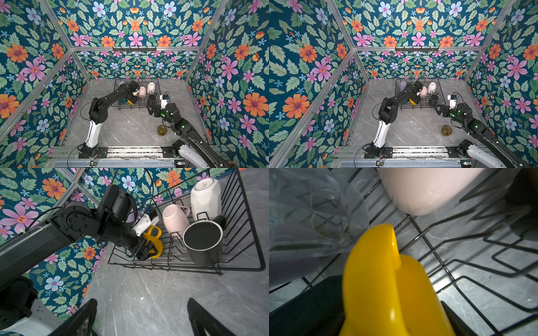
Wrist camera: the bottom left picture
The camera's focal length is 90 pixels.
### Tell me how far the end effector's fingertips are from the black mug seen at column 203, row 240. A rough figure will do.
Approx. 20 cm

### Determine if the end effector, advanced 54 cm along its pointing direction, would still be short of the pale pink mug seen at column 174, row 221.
No

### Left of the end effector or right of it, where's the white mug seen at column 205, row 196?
Right

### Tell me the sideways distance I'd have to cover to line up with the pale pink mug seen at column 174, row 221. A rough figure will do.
Right 11 cm

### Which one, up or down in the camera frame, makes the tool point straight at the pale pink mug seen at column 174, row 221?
Up

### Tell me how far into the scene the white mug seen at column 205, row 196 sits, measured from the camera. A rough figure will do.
Approx. 26 cm

